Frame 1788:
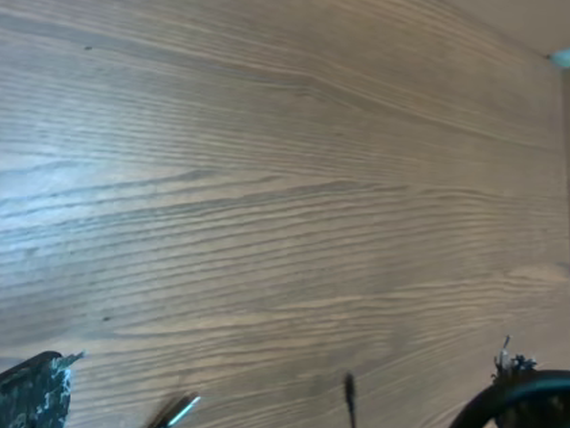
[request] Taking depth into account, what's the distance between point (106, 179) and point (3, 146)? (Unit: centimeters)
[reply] ~6.5 cm
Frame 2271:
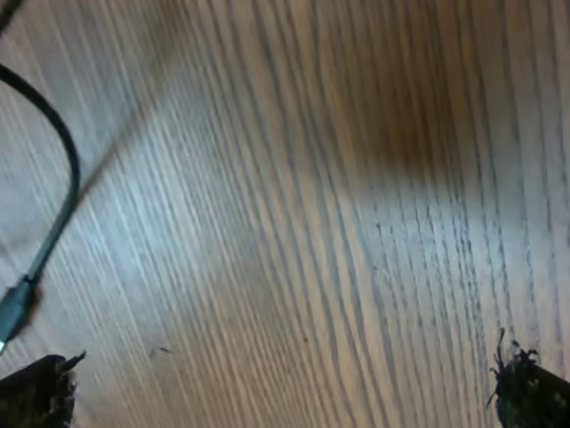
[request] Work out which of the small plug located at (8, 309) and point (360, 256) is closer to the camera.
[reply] point (360, 256)
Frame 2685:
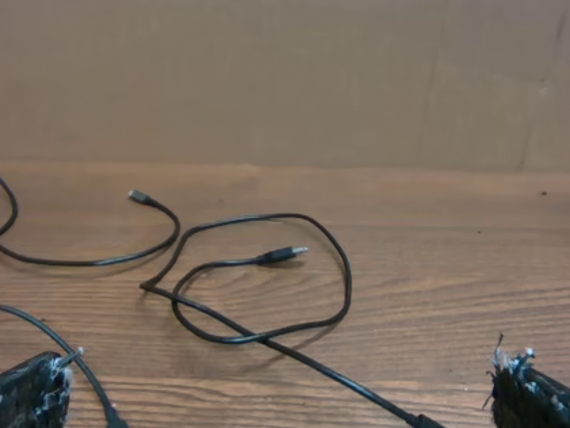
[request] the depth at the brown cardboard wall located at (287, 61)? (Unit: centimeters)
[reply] ~56.5 cm
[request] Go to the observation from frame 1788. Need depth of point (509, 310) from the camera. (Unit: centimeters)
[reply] ~66.8 cm
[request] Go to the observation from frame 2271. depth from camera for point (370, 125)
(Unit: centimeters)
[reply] ~15.7 cm
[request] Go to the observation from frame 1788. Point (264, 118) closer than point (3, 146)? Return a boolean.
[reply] false
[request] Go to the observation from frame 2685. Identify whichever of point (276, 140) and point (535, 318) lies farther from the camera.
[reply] point (276, 140)
